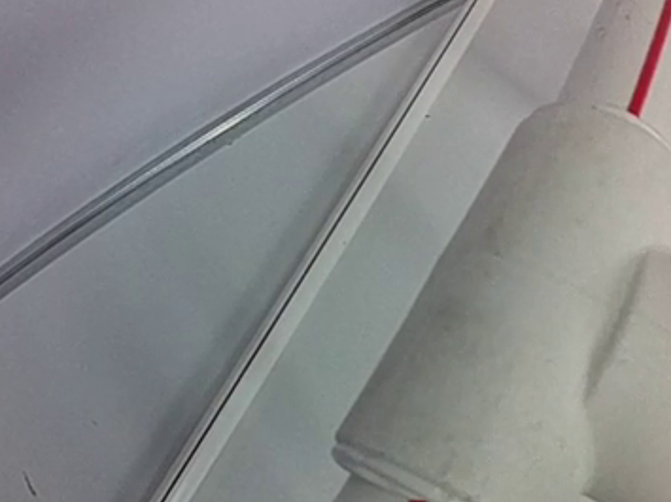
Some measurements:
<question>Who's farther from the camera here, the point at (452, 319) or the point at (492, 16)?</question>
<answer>The point at (492, 16)</answer>
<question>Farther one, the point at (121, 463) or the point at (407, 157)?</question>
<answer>The point at (407, 157)</answer>
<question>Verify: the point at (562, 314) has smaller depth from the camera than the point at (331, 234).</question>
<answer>Yep</answer>
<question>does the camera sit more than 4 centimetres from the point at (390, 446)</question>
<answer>Yep</answer>
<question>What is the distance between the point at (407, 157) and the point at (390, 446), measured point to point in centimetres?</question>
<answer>51.0 centimetres</answer>
